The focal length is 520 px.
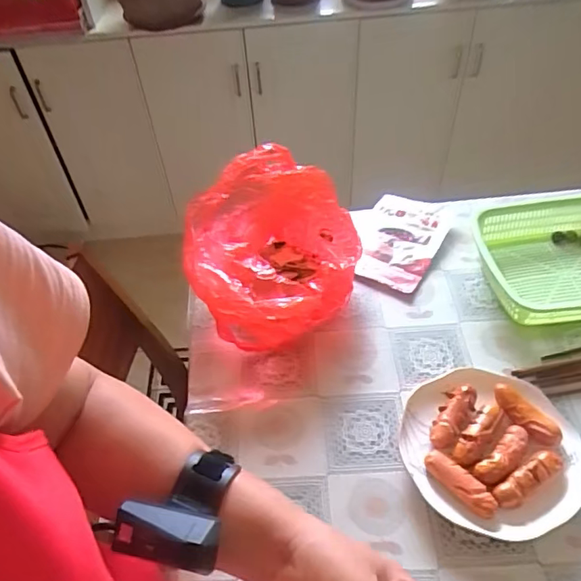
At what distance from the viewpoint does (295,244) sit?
843 millimetres

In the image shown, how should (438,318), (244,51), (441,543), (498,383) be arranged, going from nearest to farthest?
(441,543)
(498,383)
(438,318)
(244,51)

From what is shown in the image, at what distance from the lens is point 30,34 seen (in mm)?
1572

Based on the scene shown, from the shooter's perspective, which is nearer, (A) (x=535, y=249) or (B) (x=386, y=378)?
(B) (x=386, y=378)

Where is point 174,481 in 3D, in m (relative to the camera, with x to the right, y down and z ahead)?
(-0.084, 0.138, 0.370)

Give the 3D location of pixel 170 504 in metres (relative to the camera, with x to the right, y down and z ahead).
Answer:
(-0.082, 0.146, 0.348)

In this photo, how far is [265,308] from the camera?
2.238 ft

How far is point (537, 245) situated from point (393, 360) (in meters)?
0.334

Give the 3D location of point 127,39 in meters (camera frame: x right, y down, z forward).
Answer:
(-0.500, -0.768, 1.570)

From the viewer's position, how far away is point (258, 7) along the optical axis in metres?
1.524

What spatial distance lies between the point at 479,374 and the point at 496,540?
198 mm

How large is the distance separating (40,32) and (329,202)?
1.291 meters

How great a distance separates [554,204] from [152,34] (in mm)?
1273

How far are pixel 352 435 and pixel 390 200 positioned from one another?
0.451 meters

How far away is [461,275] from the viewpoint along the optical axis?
2.717 ft

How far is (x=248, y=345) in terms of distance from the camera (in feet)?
2.384

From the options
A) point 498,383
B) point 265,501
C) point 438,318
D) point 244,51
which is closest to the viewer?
point 265,501

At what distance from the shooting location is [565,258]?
834 millimetres

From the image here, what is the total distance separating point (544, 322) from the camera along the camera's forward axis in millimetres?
742

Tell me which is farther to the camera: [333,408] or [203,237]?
[203,237]

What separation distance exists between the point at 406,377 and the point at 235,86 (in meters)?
1.286

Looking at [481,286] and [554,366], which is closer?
[554,366]

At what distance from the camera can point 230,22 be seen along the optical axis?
1.479 meters
